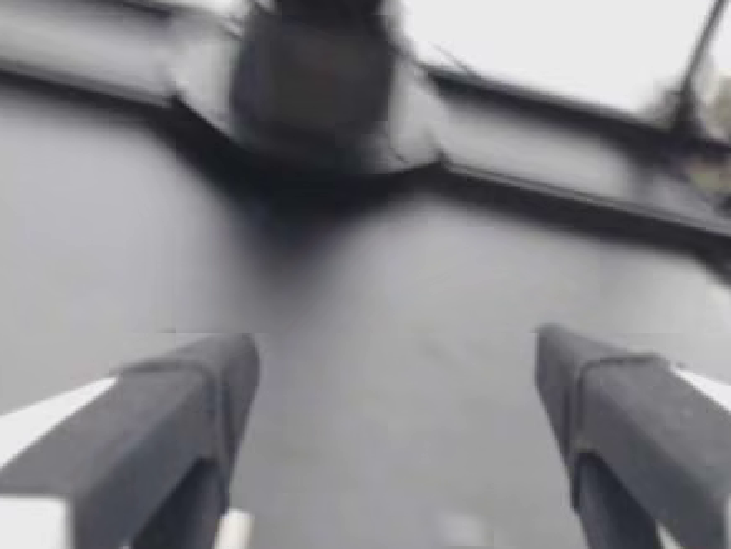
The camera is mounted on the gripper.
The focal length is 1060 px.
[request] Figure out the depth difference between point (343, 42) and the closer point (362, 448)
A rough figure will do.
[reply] 17 centimetres
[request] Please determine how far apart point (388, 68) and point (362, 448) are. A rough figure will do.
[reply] 29 centimetres
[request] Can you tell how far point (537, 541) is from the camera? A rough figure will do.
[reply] 48 centimetres
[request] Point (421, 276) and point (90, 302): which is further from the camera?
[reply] point (421, 276)
